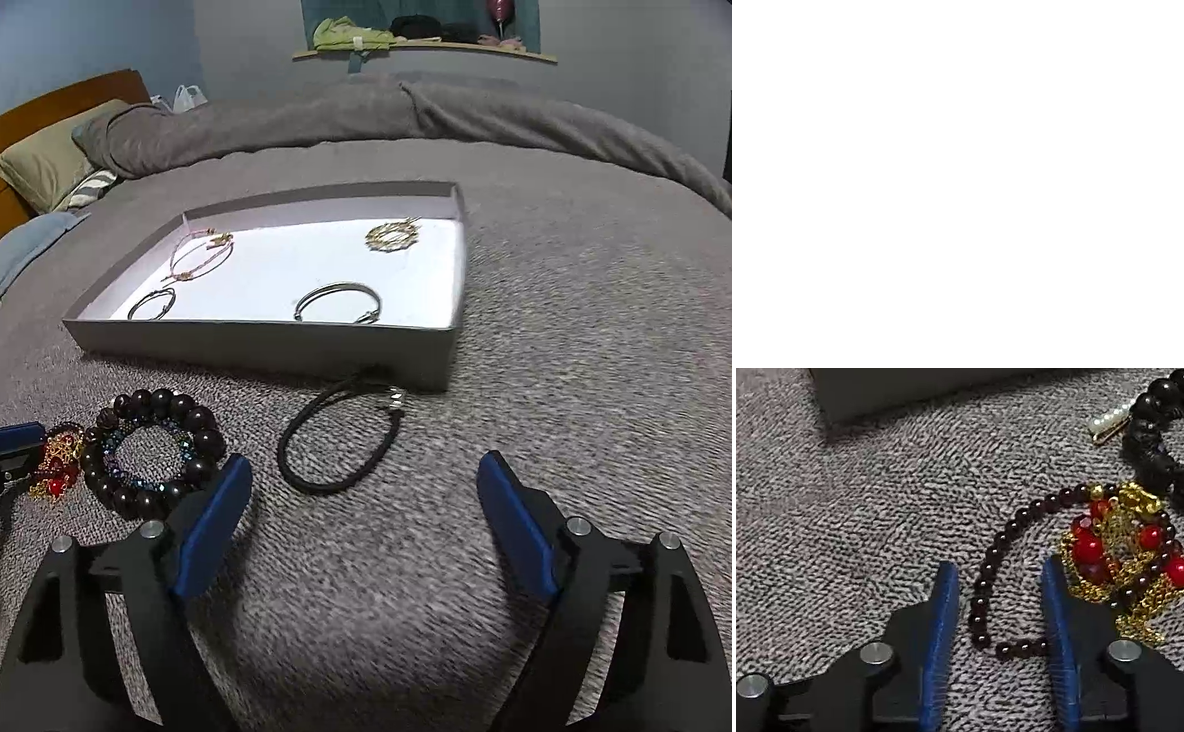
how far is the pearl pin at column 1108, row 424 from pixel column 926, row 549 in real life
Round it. Around 8 cm
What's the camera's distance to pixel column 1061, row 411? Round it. Around 16 cm
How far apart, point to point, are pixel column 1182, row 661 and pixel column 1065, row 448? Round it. Around 9 cm
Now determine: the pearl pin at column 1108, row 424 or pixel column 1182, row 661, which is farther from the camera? The pearl pin at column 1108, row 424
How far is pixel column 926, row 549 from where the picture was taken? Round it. Around 13 cm
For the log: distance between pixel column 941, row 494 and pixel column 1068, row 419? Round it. Around 6 cm
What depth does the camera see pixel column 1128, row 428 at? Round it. Around 14 cm
